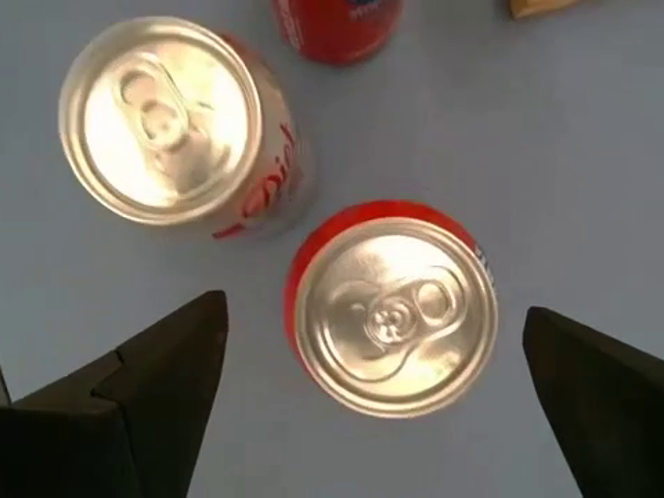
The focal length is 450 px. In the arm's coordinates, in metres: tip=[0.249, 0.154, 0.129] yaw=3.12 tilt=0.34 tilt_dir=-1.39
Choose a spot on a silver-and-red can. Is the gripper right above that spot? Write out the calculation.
Silver-and-red can: at (393, 311)
Going straight down, the gripper lands at: (384, 315)
Offset right in the picture ≈ 0.003 m
Offset up in the picture ≈ 0.000 m
Picture right, in the arm's axes = (cos(yaw), sin(yaw)) = (cos(3.12), sin(3.12)) = (-1.000, 0.022)
Picture up, in the arm's axes = (-sin(yaw), cos(yaw)) = (-0.022, -1.000)
Move = offset right × picture right + offset up × picture up = 0.003 × (-1.000, 0.022) + 0.000 × (-0.022, -1.000) = (-0.003, 0.000) m
New position = tip + move = (0.249, 0.154) + (-0.003, 0.000) = (0.246, 0.154) m
Length of the move = √((-0.003)² + 0.000²) = 0.003 m
Lined up (within 0.02 m)? 0.003 < 0.02, so yes
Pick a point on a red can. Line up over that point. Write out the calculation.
Red can: at (338, 29)
Going straight down, the gripper lands at: (384, 315)
Offset right in the picture ≈ -0.018 m
Offset up in the picture ≈ 0.108 m
Picture right, in the arm's axes = (cos(yaw), sin(yaw)) = (cos(3.12), sin(3.12)) = (-1.000, 0.022)
Picture up, in the arm's axes = (-sin(yaw), cos(yaw)) = (-0.022, -1.000)
Move = offset right × picture right + offset up × picture up = -0.018 × (-1.000, 0.022) + 0.108 × (-0.022, -1.000) = (0.016, -0.108) m
New position = tip + move = (0.249, 0.154) + (0.016, -0.108) = (0.265, 0.046) m
Length of the move = √(0.016² + (-0.108)²) = 0.109 m
Lined up before moving (within 0.02 m)? 0.109 ≥ 0.02, so no
